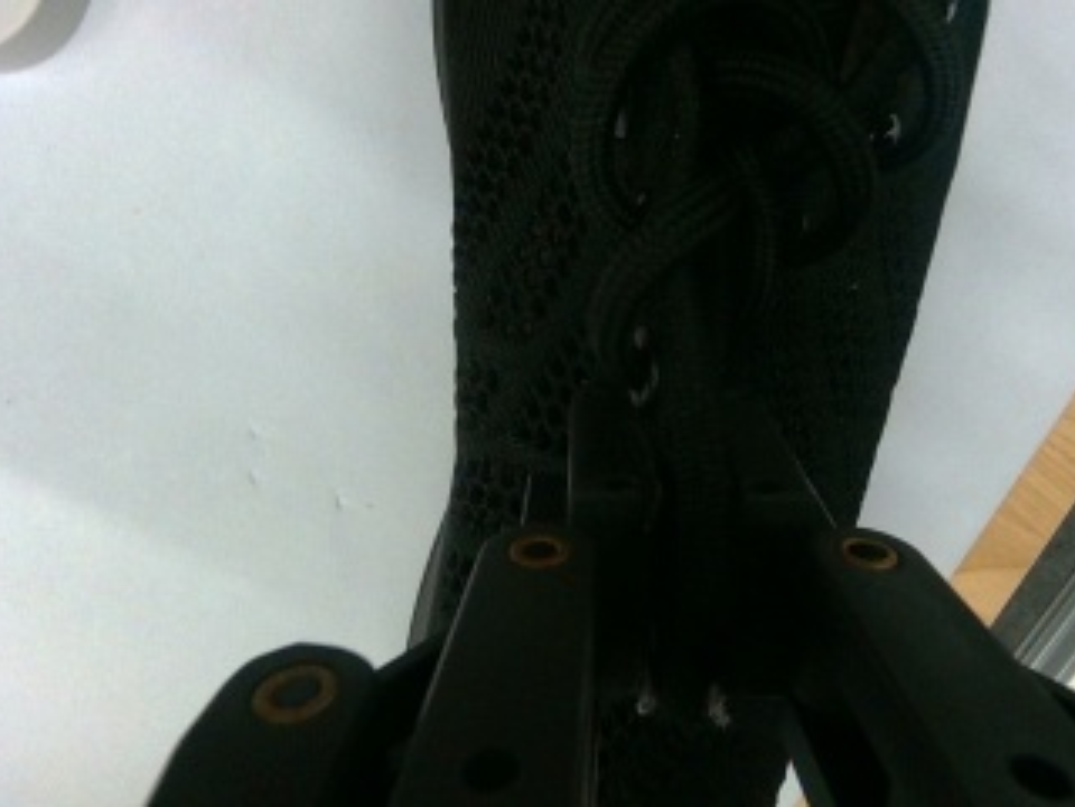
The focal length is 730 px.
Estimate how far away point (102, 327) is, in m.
0.157
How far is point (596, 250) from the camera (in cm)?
10.9
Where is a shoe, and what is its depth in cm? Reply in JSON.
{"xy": [703, 146], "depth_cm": 9.0}
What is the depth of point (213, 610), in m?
0.174
